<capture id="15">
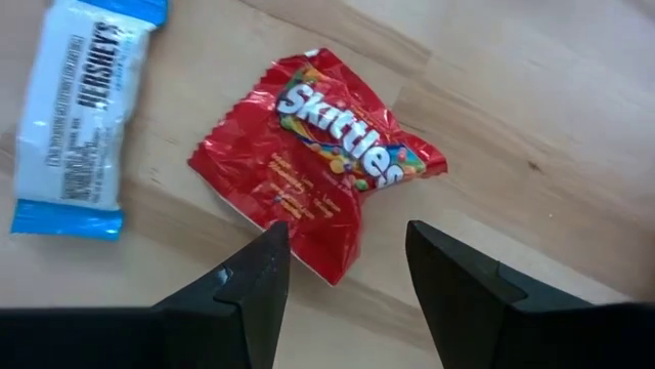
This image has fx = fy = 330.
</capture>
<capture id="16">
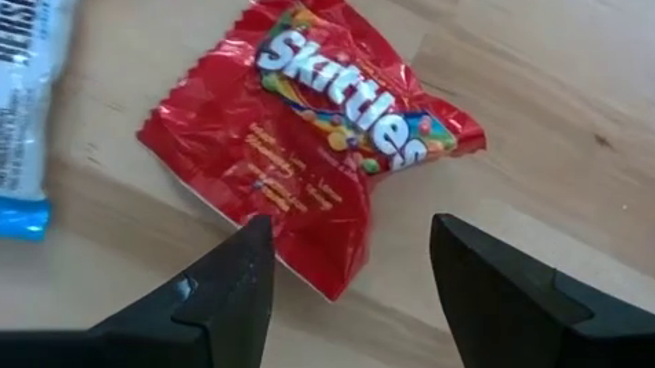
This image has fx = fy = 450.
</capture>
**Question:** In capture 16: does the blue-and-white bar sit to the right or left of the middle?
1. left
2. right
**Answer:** 1

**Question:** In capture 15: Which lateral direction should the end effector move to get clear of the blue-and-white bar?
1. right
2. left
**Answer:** 1

